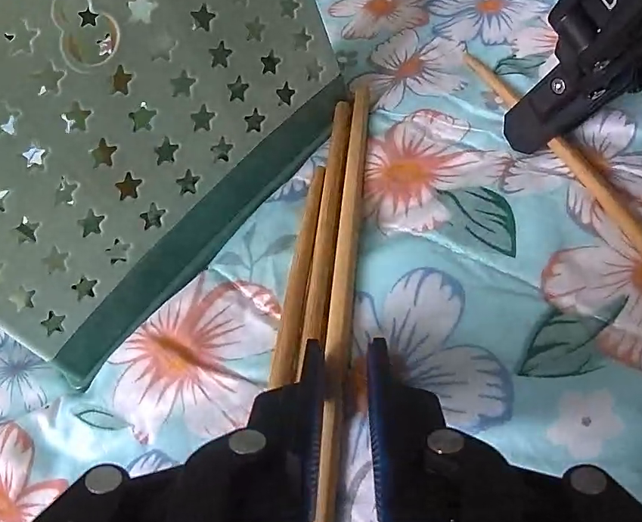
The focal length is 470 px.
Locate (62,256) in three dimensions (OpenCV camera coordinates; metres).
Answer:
(-0.090, -0.001, 0.143)

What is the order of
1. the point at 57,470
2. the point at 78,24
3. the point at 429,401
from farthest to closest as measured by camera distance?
the point at 57,470, the point at 78,24, the point at 429,401

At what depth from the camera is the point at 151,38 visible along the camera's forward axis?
0.13m

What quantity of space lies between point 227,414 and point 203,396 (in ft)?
0.04

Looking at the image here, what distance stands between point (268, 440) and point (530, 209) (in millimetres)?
112

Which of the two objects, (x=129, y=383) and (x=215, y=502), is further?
(x=129, y=383)

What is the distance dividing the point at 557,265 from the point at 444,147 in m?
0.07

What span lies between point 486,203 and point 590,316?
0.06m

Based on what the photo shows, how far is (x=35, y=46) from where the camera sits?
10.7 centimetres

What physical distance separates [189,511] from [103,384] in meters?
0.11

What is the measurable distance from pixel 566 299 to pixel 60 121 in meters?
0.16

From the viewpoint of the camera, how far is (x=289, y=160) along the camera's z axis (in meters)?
0.19

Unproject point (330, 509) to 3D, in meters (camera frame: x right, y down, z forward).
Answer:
(0.002, 0.063, 0.105)

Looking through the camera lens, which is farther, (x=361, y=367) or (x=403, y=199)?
(x=403, y=199)

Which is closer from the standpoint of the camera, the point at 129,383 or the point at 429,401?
the point at 429,401

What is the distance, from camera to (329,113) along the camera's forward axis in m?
0.20

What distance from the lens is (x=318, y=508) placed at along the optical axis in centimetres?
10.5

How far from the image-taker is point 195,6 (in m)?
0.14

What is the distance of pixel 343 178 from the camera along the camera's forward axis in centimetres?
17.7

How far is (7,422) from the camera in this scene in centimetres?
15.3

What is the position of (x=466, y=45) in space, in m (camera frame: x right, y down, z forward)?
(0.073, -0.109, 0.208)

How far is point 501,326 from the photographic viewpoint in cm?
12.2

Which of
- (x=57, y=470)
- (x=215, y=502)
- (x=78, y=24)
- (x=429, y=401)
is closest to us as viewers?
(x=215, y=502)
